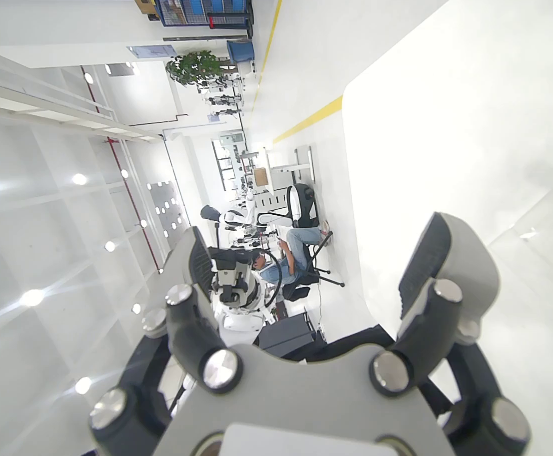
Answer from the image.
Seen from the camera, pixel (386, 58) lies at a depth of 31 centimetres.
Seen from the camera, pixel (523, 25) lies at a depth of 15 centimetres.
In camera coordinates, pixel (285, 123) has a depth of 357 centimetres.
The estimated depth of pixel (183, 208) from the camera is 702 centimetres.
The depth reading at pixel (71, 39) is 391 centimetres.
